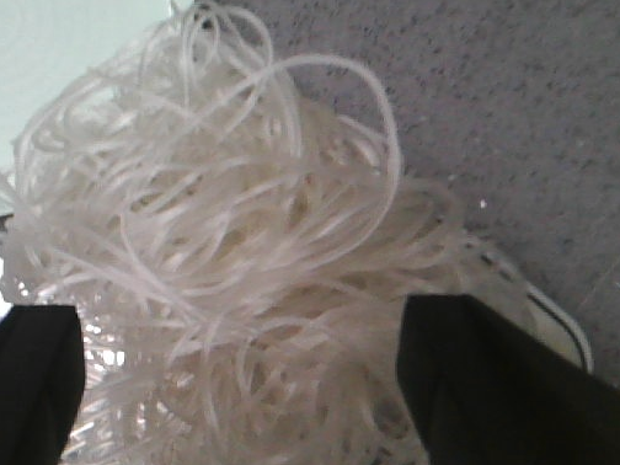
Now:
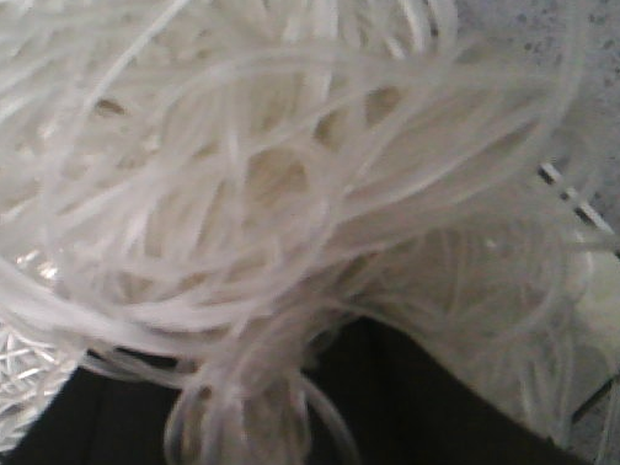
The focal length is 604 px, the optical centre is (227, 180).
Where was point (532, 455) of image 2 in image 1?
on the gripper
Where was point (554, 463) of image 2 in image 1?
on the gripper
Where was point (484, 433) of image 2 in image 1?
on the gripper
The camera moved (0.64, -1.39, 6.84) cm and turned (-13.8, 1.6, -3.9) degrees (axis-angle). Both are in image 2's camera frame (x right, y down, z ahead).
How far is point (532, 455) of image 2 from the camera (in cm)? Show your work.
Match in image 1: it moves with the camera, so can't triangulate
Depth ≈ 6.6 cm
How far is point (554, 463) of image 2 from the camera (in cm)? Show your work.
Match in image 1: it moves with the camera, so can't triangulate
Depth ≈ 6.5 cm
